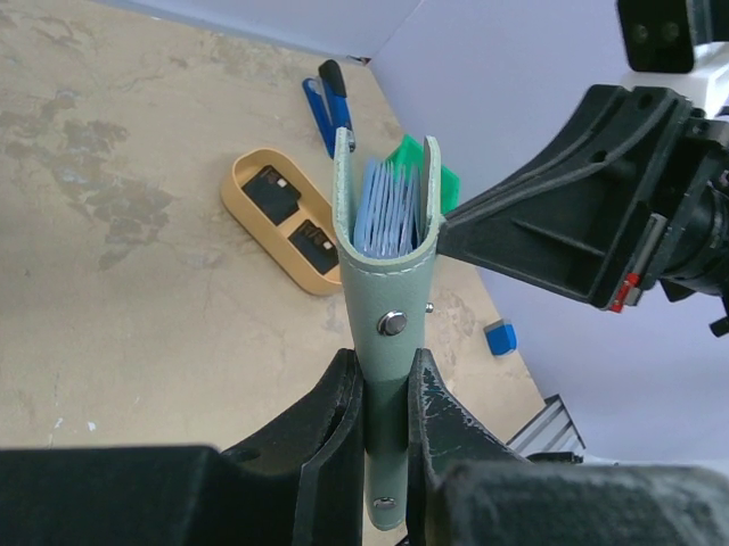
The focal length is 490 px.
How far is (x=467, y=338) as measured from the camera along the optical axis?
748mm

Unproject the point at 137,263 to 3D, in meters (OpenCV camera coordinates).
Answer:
(-0.213, -0.009, 0.488)

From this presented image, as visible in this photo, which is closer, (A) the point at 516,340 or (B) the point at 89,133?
(B) the point at 89,133

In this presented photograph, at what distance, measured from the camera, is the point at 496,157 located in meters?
0.815

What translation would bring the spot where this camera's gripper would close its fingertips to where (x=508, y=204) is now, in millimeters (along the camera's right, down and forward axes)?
(53, -56, 56)

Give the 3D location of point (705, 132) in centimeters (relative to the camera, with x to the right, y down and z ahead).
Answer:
(14.6, -6.0, 19.4)

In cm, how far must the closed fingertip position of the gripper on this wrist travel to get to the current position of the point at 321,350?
43.2

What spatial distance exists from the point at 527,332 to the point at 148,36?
701 millimetres

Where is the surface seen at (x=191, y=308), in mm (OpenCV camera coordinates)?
(-167, 35, 500)

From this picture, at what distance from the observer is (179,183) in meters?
0.559

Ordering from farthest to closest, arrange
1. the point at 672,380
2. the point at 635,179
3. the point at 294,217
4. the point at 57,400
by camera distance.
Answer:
the point at 672,380 > the point at 294,217 > the point at 57,400 > the point at 635,179

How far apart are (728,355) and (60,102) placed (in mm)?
857

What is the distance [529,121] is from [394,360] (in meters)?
0.754

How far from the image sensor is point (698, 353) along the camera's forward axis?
2.119 feet

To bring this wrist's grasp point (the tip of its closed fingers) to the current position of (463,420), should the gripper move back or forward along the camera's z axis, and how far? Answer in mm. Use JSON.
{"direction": "back", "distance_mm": 60}

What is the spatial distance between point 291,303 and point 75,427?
0.241 metres

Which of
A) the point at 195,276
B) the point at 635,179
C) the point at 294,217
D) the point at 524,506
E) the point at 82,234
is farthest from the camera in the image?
the point at 294,217

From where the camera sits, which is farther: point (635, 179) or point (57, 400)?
point (57, 400)

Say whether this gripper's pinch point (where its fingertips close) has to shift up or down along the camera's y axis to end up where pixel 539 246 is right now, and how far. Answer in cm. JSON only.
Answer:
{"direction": "up", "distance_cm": 3.9}

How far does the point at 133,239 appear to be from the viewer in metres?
0.496

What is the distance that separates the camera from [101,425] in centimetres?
40.9

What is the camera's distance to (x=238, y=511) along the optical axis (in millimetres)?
31

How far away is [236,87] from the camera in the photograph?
68.6cm

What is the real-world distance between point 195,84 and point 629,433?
0.812 m

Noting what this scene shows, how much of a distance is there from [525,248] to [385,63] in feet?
2.754

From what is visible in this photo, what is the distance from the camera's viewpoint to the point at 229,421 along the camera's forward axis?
470mm

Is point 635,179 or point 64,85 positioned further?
point 64,85
